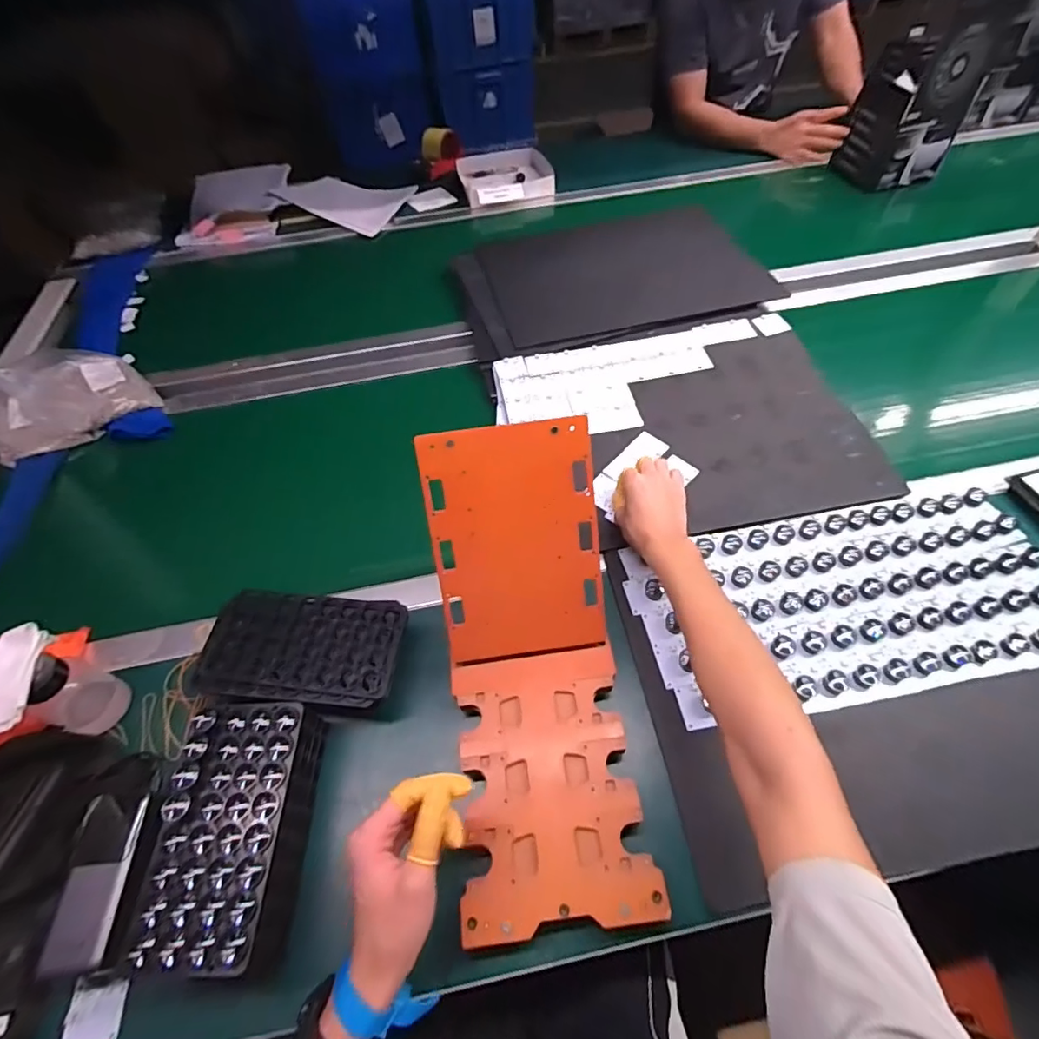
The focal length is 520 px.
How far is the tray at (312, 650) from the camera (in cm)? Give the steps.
Endpoints: (205, 642), (397, 659)
True size ≈ 20.3 cm
Size in pixels = √((397 − 205)² + (659 − 642)²) = 193 px
Depth = focal length × true size / size in pixels = 520 × 20.3 / 193 = 54.7 cm
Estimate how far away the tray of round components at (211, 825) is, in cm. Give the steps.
Endpoints: (269, 702), (200, 978)
True size ≈ 24.1 cm
Size in pixels = √((269 − 200)² + (978 − 702)²) = 284 px
Depth = focal length × true size / size in pixels = 520 × 24.1 / 284 = 44.1 cm
